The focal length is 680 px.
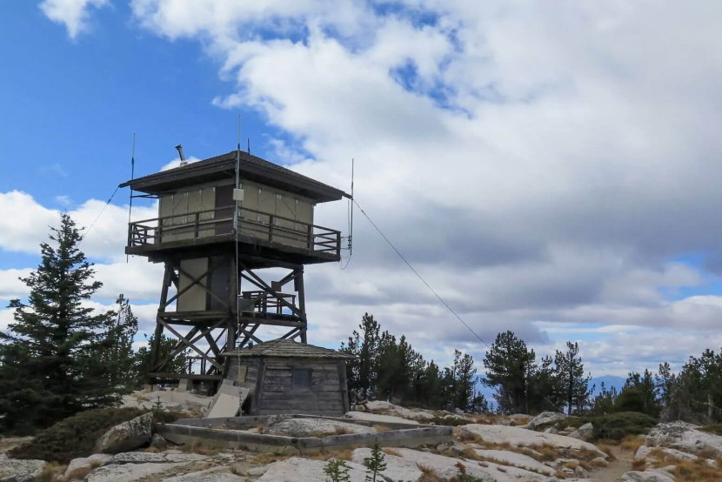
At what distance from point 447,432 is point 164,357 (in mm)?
21264

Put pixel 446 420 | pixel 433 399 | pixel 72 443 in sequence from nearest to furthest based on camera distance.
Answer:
pixel 72 443, pixel 446 420, pixel 433 399

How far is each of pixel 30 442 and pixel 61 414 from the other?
5.94 meters

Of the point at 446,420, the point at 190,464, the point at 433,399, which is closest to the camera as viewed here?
the point at 190,464

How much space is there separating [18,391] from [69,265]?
470 cm

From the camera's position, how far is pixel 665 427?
26.7 meters

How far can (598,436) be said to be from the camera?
30218 mm

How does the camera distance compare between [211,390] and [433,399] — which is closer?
[211,390]

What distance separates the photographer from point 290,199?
106 ft

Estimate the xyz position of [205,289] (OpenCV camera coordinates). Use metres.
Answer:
(-7.08, 2.21, 30.95)

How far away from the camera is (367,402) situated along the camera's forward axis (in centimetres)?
3687

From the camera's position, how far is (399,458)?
15.0 m

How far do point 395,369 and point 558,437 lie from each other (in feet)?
72.8

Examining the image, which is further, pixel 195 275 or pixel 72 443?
pixel 195 275

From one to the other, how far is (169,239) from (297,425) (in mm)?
16593

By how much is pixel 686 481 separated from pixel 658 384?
41.1 meters

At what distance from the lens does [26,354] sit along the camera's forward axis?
23.1 m

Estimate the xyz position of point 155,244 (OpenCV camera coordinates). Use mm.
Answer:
(-9533, 149, 31506)

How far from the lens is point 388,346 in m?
48.6

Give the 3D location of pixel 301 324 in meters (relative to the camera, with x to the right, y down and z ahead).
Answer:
(-2.85, 3.97, 32.37)

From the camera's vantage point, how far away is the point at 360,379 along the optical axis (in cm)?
4738

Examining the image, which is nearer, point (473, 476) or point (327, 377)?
point (473, 476)

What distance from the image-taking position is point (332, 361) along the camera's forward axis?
23.9m
